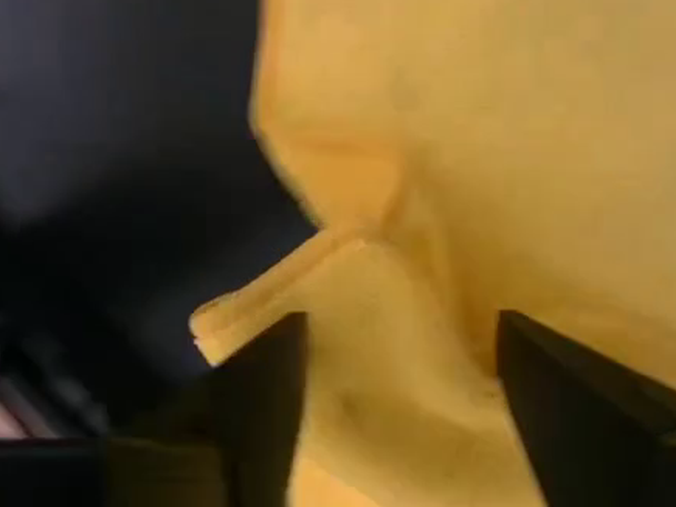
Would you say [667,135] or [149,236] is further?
[149,236]

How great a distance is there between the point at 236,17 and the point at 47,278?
0.179m

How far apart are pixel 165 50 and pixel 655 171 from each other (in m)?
0.150

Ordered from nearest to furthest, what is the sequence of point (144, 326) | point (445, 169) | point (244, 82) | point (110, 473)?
1. point (110, 473)
2. point (445, 169)
3. point (244, 82)
4. point (144, 326)

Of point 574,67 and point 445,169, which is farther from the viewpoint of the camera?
point 445,169

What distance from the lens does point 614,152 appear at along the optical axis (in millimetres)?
113

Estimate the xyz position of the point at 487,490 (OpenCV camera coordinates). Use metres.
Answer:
(0.039, 0.062, 0.129)

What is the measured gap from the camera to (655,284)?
119mm

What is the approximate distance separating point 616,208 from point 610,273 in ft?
0.056

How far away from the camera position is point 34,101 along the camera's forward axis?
21.1 cm

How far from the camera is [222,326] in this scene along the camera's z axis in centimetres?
11.5

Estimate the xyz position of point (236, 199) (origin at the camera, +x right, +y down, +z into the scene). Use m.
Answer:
(-0.036, -0.019, 0.179)

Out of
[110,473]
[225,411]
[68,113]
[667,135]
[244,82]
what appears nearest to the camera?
[110,473]

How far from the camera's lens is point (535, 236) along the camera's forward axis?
12.8cm

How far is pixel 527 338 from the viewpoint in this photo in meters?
0.089

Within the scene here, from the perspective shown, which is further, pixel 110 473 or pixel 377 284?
pixel 377 284

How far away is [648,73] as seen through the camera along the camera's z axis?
0.343 ft

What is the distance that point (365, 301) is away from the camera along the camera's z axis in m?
0.113

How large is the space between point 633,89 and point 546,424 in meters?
0.076

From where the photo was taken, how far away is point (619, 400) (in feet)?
0.213

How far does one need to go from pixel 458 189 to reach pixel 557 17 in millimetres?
46

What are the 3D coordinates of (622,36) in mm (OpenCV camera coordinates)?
(61, -47, 105)

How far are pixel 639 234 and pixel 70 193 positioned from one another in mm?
220
